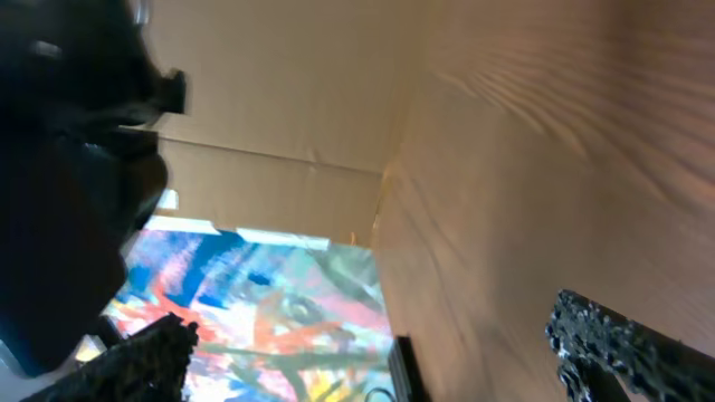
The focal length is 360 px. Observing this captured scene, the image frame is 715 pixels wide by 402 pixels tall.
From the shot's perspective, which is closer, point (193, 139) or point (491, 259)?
point (491, 259)

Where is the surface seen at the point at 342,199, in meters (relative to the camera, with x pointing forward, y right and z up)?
(0.903, -0.029, 0.000)

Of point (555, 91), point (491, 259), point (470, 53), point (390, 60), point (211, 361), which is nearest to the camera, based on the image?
point (555, 91)

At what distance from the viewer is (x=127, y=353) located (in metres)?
0.071

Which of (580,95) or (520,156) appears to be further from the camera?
(520,156)

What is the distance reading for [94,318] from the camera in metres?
0.140

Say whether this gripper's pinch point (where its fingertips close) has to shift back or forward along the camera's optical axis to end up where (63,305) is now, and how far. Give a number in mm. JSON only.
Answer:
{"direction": "forward", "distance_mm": 36}

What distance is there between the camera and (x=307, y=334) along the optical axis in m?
1.117

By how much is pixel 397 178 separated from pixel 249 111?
35.1 cm

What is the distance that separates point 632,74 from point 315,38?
0.584 m

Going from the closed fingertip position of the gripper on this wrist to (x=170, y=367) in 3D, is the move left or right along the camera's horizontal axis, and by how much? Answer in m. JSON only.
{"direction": "left", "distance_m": 0.043}

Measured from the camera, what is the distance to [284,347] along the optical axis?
1.136m

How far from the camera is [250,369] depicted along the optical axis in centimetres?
116.3

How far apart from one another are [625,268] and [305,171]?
2.267 ft

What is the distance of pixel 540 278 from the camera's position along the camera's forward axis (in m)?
0.323

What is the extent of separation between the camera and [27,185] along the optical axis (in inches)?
5.21

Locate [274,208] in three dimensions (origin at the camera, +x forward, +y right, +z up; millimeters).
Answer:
(896, -197, -22)

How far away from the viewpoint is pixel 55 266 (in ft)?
0.432

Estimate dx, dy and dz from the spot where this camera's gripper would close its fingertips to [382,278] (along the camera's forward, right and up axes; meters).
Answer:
(0.713, 0.063, -0.142)

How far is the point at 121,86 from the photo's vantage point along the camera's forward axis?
174 mm

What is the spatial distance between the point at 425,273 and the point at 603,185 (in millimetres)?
343

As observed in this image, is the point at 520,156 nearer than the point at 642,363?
No

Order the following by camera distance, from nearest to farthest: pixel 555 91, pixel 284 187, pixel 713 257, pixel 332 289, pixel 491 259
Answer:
pixel 713 257 → pixel 555 91 → pixel 491 259 → pixel 284 187 → pixel 332 289

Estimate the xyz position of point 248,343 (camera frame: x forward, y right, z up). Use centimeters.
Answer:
(111.2, -32.5, -44.4)

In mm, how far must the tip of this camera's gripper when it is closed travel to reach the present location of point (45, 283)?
114

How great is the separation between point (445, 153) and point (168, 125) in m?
0.587

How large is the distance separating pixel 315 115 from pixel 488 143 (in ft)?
1.458
